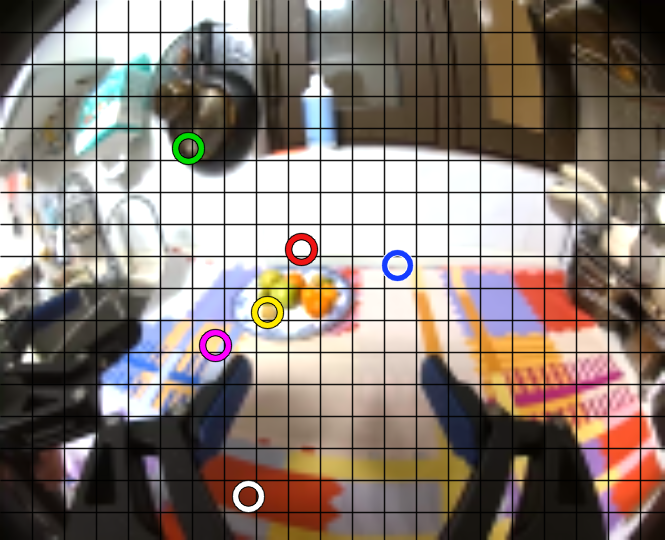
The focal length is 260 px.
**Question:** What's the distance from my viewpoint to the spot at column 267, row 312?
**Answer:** 399 mm.

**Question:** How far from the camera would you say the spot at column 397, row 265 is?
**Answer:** 518 mm.

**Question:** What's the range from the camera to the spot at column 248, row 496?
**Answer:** 176 mm.

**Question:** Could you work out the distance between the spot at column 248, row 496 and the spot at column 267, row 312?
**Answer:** 277 mm.

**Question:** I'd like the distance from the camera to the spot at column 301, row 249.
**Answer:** 544 mm.

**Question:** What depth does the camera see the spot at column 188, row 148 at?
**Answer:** 402 mm.

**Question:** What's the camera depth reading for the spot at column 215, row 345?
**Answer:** 365 mm.

